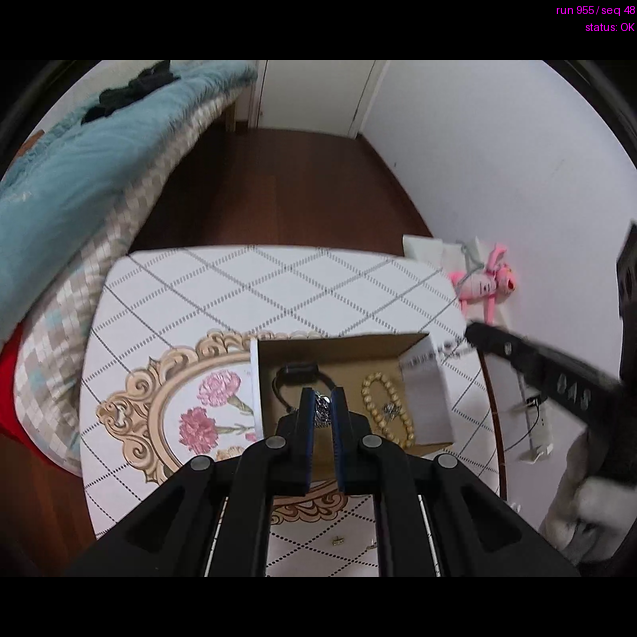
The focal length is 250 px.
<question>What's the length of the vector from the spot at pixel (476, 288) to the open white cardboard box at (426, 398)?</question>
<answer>From the spot at pixel (476, 288) to the open white cardboard box at (426, 398) it is 63.7 cm.</answer>
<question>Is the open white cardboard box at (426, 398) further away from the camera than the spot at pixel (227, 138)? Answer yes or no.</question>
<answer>No.</answer>
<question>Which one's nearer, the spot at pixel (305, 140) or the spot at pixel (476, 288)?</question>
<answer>Of the spot at pixel (305, 140) and the spot at pixel (476, 288), nearest the camera position is the spot at pixel (476, 288).</answer>
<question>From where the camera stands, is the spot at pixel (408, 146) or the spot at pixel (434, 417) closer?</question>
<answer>Between the spot at pixel (408, 146) and the spot at pixel (434, 417), the lens is nearest to the spot at pixel (434, 417).</answer>
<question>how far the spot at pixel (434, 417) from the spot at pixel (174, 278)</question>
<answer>Measured in 3D, the distance from the spot at pixel (434, 417) to the spot at pixel (174, 278) is 34.9 cm.</answer>
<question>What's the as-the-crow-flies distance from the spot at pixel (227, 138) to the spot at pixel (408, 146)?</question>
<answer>Measured in 3D, the distance from the spot at pixel (227, 138) to the spot at pixel (408, 146) is 126.4 cm.</answer>
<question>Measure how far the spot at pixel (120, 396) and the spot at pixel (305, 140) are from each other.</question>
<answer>The vector from the spot at pixel (120, 396) to the spot at pixel (305, 140) has a length of 195.8 cm.</answer>
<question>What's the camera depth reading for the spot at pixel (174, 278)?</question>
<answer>The photo places the spot at pixel (174, 278) at a depth of 27.2 cm.</answer>
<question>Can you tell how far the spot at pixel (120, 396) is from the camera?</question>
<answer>From the lens, the spot at pixel (120, 396) is about 19.7 cm away.</answer>
